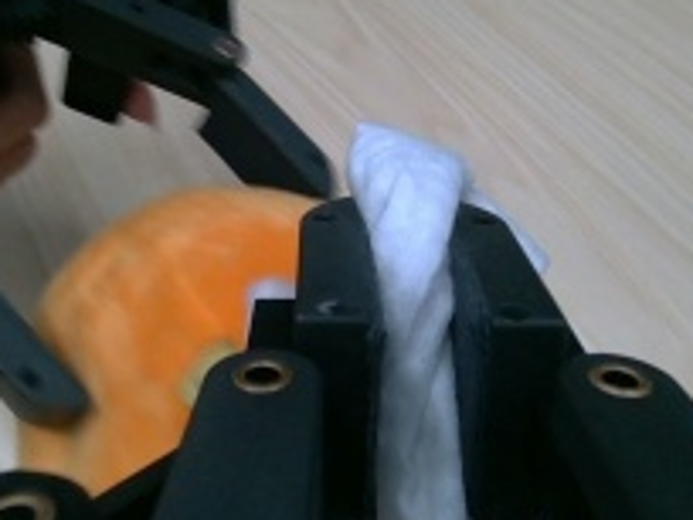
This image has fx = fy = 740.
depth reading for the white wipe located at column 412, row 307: 90 mm
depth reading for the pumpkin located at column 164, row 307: 122 mm
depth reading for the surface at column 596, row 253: 275 mm
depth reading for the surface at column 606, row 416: 65 mm
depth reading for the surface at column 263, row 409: 64 mm
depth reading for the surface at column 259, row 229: 134 mm
